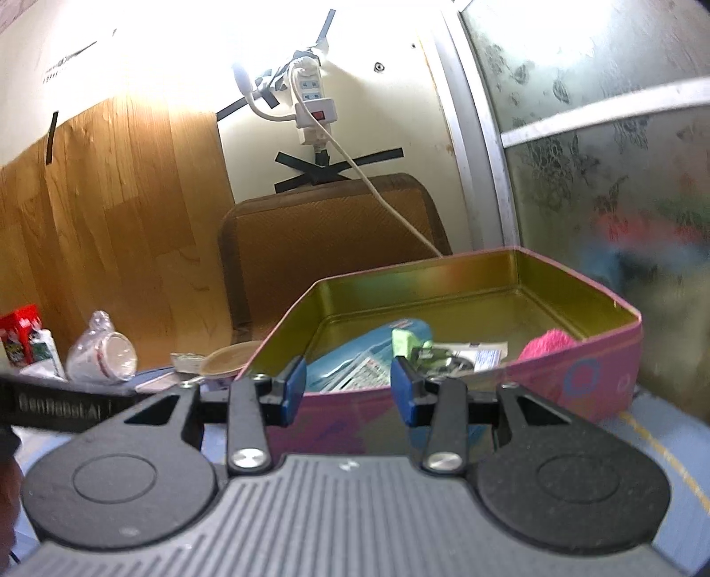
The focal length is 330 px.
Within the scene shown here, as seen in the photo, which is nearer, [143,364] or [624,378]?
[624,378]

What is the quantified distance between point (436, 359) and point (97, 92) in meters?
0.767

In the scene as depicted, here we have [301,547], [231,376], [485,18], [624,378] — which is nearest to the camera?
[301,547]

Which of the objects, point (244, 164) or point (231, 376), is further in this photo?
point (244, 164)

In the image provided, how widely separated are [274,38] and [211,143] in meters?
0.239

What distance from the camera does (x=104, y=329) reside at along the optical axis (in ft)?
1.642

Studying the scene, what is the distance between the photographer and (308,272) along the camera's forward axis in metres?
0.522

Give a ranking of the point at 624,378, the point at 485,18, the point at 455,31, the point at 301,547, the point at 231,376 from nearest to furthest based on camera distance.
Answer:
the point at 301,547
the point at 624,378
the point at 231,376
the point at 485,18
the point at 455,31

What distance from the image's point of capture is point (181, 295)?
1.813ft

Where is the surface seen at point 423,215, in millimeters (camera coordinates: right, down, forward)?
(127, -114, 524)

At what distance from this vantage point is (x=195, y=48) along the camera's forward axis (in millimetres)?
465

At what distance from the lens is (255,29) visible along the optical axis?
1.569ft

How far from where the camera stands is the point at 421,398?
3.78 inches

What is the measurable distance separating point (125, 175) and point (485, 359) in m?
0.634

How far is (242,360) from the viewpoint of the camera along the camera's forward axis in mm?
315

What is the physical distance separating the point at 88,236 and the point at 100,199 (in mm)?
78

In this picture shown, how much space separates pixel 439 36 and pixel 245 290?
23.23 inches

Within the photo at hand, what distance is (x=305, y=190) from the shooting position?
532 mm

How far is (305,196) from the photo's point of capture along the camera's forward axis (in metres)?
0.524

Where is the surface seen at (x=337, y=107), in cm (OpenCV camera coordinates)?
(-1.5, -31.6, 52.8)

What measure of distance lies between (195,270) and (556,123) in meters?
0.617

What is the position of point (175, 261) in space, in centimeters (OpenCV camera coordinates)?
(-30.5, -4.4, 54.0)

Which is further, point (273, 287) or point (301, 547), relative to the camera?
point (273, 287)
